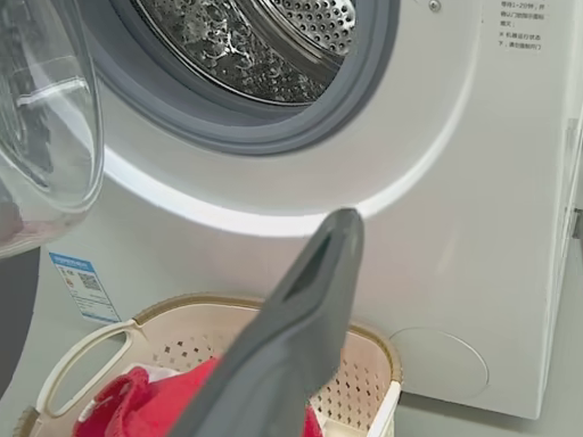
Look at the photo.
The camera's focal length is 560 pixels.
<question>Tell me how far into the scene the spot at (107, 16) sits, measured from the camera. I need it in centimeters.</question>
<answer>51.4</answer>
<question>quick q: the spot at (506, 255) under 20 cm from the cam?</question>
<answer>No.</answer>
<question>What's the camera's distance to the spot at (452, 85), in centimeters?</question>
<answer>35.9</answer>
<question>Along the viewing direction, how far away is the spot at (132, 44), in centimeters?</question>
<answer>52.9</answer>
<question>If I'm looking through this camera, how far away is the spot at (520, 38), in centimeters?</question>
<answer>30.5</answer>
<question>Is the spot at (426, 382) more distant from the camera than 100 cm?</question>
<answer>No.</answer>
